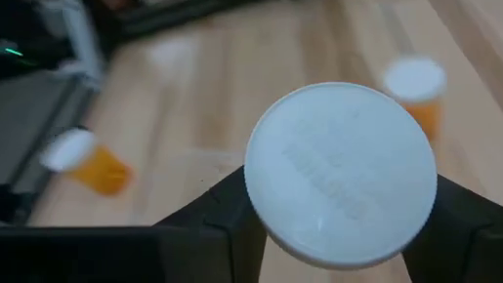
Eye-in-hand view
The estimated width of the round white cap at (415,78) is 44mm.
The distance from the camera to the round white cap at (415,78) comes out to 240mm.
